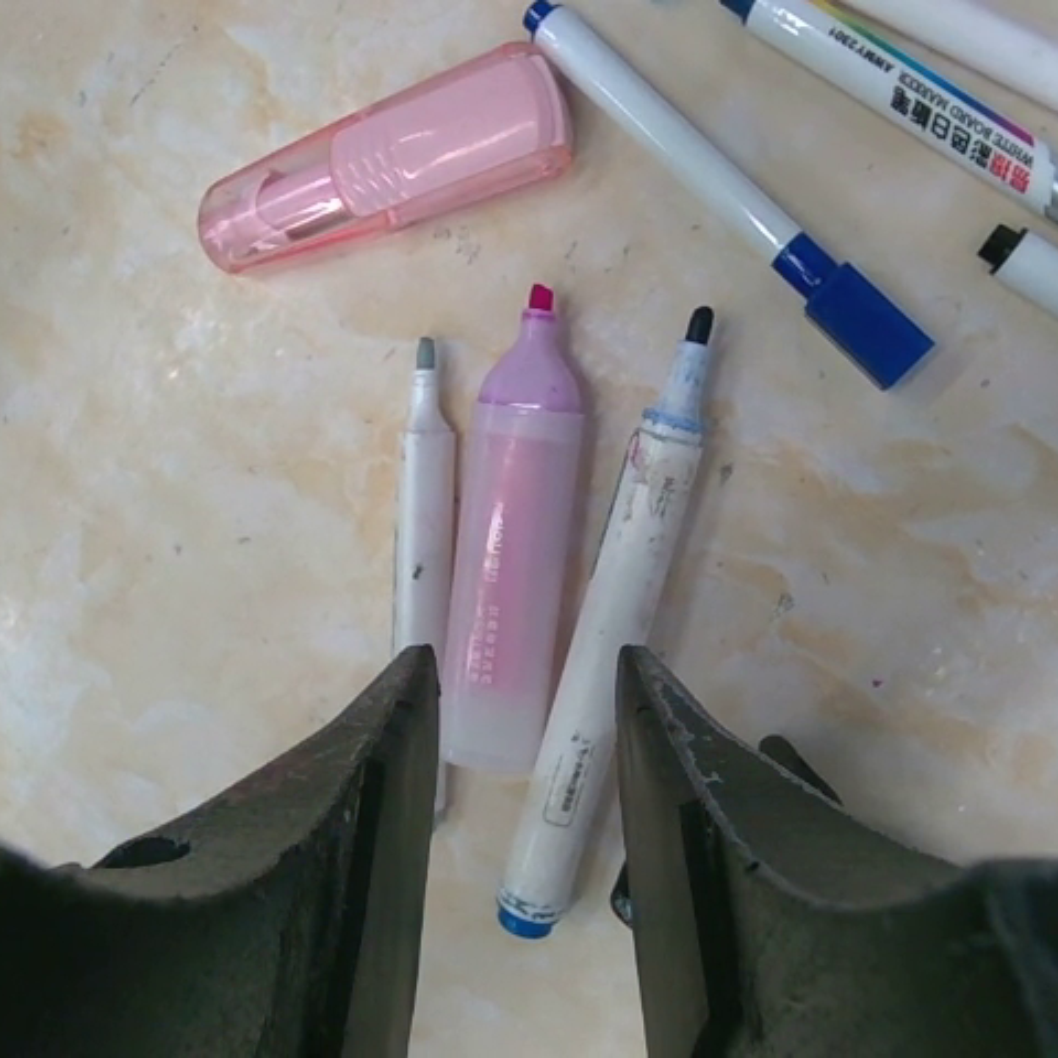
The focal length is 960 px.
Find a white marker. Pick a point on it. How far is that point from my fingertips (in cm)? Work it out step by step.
Where the fingertips would meet: pixel (528, 667), depth ≈ 14.9 cm
White marker: pixel (646, 512), depth ≈ 19.1 cm
Forward = object depth − fingertip depth = 19.1 − 14.9 = 4.2 cm
Right of the fingertips ≈ 2.2 cm
Down from the fingertips ≈ -2.5 cm
Total distance = √(forward² + right² + down²) = √(4.2² + 2.2² + (-2.5)²) = 5.4 cm
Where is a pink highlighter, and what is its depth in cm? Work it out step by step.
Pixel: (466, 137)
Edge pixels: (361, 110), (400, 225)
Size in the image = √((400 − 361)² + (225 − 110)²) = 121 px
True size ≈ 2.5 cm
Depth = focal length × true size / size in the image = 960 × 2.5 / 121 = 19.8 cm
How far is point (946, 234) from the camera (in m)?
0.184
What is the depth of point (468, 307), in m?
0.208
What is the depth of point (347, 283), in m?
0.214
